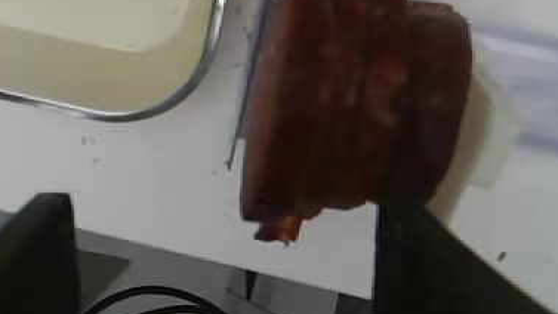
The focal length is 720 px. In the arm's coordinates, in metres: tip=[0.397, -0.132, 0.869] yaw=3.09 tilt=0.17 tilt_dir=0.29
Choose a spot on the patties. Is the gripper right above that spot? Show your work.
Patties: pixel (357, 98)
Where the gripper would land: (253, 140)
Gap right in the image ≈ 0.021 m
Gap up in the image ≈ 0.010 m
Image right, in the arm's axes = (cos(yaw), sin(yaw)) = (cos(3.09), sin(3.09)) = (-0.999, 0.052)
Image up, in the arm's axes = (-sin(yaw), cos(yaw)) = (-0.052, -0.999)
Move = gap right · image right + gap up · image up = 0.021 · (-0.999, 0.052) + 0.010 · (-0.052, -0.999) = (-0.021, -0.009) m
New position = tip + move = (0.397, -0.132) + (-0.021, -0.009) = (0.376, -0.141) m
Distance to move = √((-0.021)² + (-0.009)²) = 0.023 m
Lined up (within 0.02 m)? 0.023 ≥ 0.02, so no
